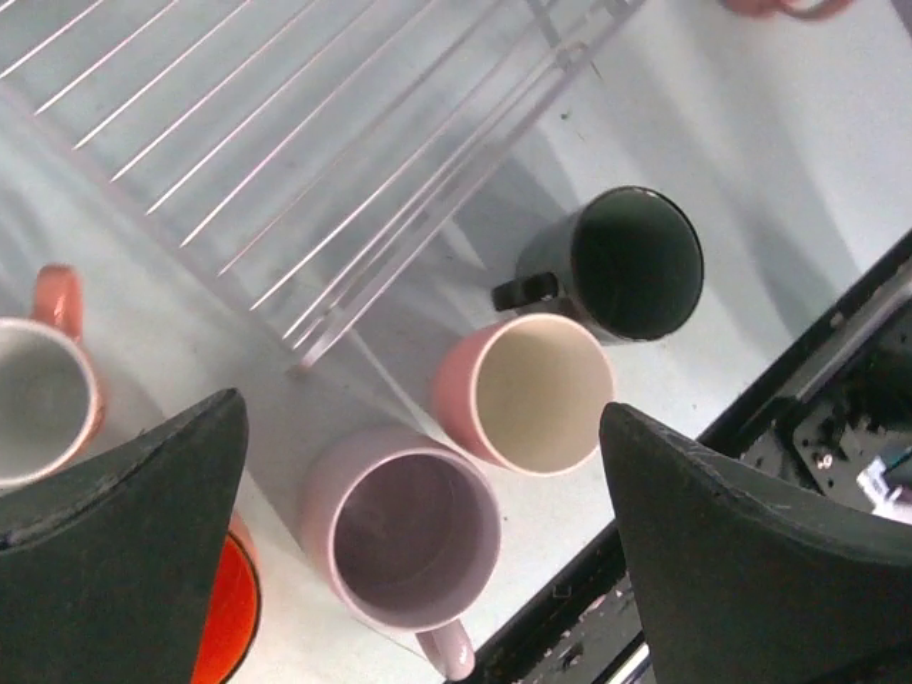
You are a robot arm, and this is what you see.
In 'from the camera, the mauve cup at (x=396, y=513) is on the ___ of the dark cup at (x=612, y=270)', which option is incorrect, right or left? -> Right.
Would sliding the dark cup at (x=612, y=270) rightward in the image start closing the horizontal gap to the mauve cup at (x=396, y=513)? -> No.
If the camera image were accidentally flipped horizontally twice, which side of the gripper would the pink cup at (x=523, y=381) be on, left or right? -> Right.
